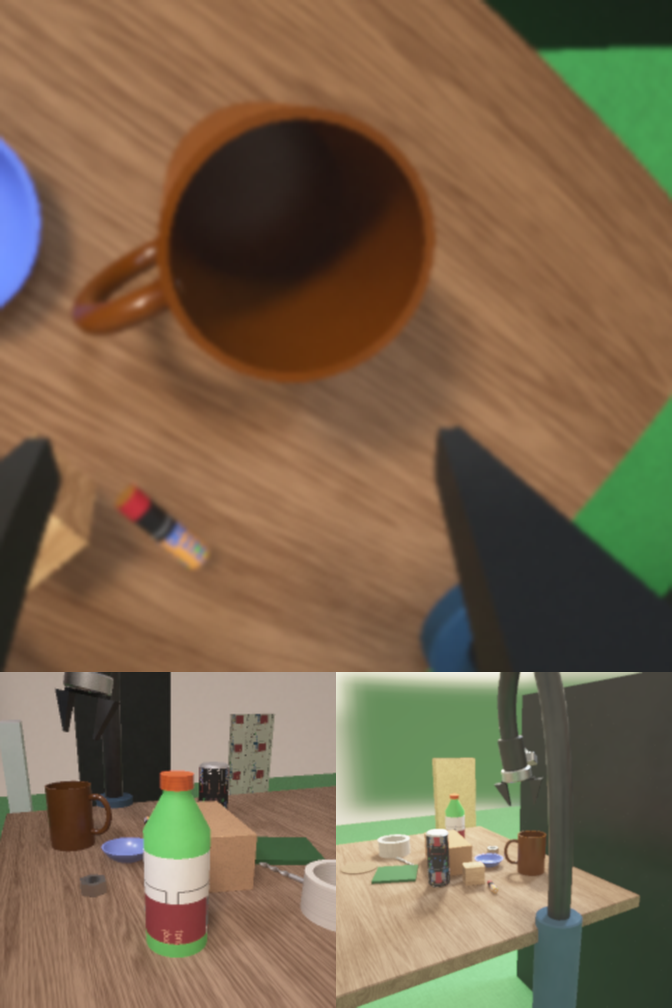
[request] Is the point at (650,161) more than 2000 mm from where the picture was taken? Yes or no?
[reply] No.
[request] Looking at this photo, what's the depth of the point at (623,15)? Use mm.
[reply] About 574 mm.
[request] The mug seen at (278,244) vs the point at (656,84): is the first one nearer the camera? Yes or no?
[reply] Yes.
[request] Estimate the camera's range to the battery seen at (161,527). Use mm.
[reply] About 307 mm.
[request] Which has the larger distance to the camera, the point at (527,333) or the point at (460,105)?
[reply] The point at (527,333).
